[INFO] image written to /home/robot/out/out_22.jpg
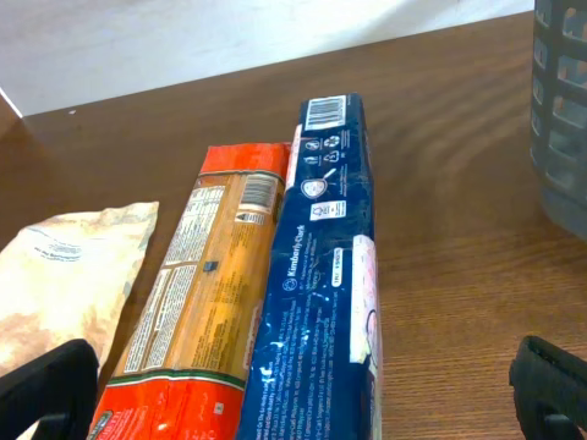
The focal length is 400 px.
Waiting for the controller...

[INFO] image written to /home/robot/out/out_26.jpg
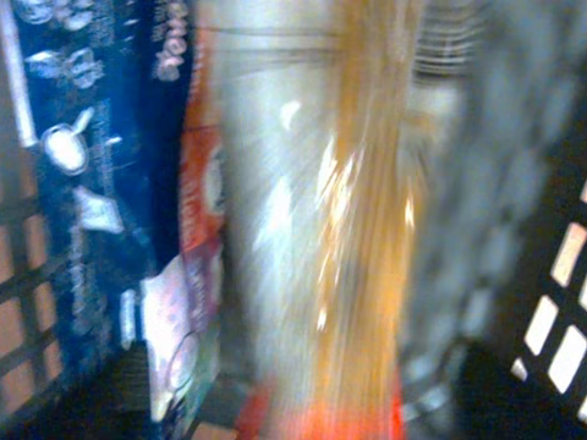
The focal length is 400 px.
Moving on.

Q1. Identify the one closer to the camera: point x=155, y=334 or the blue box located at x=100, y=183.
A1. The blue box located at x=100, y=183, by the look of it.

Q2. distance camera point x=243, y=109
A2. 0.193 metres from the camera.

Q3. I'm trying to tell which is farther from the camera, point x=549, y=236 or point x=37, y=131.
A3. That would be point x=549, y=236.

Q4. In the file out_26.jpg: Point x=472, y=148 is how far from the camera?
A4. Estimated at 0.183 metres.

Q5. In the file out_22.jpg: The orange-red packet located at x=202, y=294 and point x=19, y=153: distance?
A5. I'd say 0.483 metres.

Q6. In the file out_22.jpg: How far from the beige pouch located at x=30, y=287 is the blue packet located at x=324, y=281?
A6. Somewhere around 0.264 metres.

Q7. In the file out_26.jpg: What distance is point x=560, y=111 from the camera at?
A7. 0.168 metres or so.

